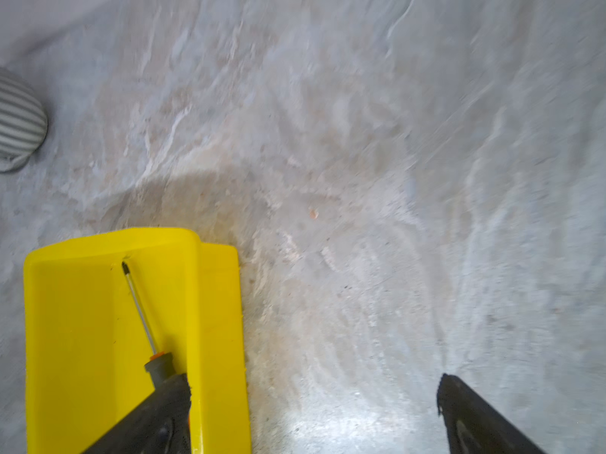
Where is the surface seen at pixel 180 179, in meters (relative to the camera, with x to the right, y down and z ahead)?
(-0.135, -0.048, 0.290)

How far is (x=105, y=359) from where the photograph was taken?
28.9cm

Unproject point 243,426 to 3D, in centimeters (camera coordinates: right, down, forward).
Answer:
(-5.4, 17.3, 23.1)

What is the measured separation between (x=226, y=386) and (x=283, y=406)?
0.057 meters

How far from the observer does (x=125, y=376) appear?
0.290m

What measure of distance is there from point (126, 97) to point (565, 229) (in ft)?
1.493

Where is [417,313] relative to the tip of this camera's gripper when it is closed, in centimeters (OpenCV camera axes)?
(9.1, 1.3, 11.1)

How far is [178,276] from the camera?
28.0 centimetres

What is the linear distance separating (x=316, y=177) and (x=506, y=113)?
0.161 metres

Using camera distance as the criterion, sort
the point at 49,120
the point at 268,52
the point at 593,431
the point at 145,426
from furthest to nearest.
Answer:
the point at 49,120, the point at 268,52, the point at 593,431, the point at 145,426

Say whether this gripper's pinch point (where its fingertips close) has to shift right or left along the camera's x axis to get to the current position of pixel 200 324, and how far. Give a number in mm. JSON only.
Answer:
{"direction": "left", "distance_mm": 82}

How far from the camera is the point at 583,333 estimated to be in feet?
0.552

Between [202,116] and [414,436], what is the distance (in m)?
0.350

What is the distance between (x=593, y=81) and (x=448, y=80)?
9.8cm

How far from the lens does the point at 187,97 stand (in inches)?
11.66

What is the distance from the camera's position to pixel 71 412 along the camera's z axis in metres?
0.256

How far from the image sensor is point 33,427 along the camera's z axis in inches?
9.25

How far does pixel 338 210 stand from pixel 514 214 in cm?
13.7

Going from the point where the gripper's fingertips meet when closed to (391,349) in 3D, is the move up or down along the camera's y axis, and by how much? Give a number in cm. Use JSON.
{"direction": "down", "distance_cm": 4.2}

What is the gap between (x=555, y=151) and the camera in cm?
18.5

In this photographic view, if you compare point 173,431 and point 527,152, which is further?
point 527,152

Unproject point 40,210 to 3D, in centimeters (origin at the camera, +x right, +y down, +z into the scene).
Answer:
(-34.9, -2.0, 35.8)

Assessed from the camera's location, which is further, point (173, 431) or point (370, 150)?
point (370, 150)

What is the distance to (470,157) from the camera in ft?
0.663

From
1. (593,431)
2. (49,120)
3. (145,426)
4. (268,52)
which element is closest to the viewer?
(145,426)

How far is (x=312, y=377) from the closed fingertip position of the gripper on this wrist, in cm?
15.3

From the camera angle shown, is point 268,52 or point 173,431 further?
point 268,52
